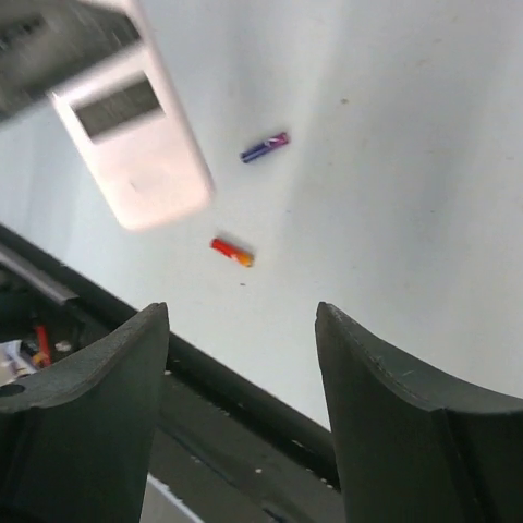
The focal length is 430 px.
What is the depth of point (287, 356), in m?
0.365
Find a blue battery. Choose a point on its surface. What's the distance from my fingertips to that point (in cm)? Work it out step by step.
Where the fingertips would meet: pixel (240, 312), depth ≈ 14.9 cm
Blue battery: pixel (279, 141), depth ≈ 34.6 cm
Ahead = object depth - fingertip depth = 34.6 - 14.9 = 19.7 cm
Right of the fingertips ≈ 3.0 cm
Down from the fingertips ≈ -11.7 cm
Straight-line distance = sqrt(ahead^2 + right^2 + down^2) = sqrt(19.7^2 + 3.0^2 + (-11.7)^2) = 23.1 cm
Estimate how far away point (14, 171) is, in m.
0.568
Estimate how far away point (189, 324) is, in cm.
42.1
